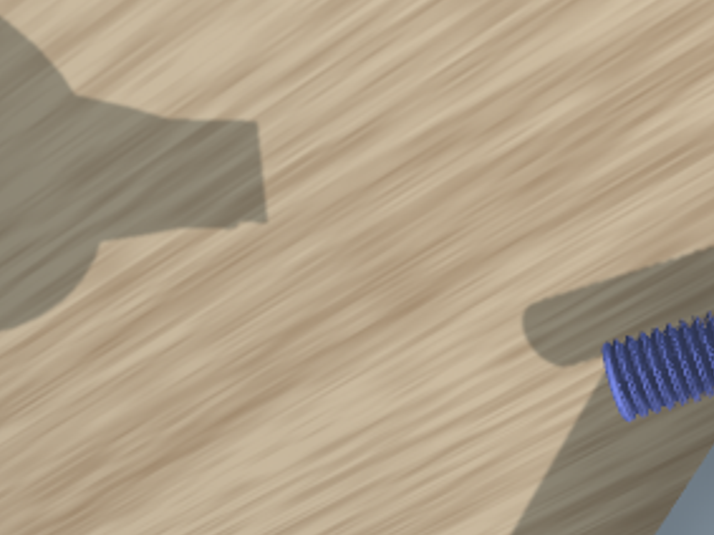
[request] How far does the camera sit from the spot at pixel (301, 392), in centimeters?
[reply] 25.7 cm
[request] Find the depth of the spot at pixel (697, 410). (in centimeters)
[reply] 24.3 cm
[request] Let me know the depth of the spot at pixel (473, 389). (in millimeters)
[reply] 250 mm
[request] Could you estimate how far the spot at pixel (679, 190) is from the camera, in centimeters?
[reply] 22.4 cm
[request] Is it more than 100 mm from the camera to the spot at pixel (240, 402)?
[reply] yep
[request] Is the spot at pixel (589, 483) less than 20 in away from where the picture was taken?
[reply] yep
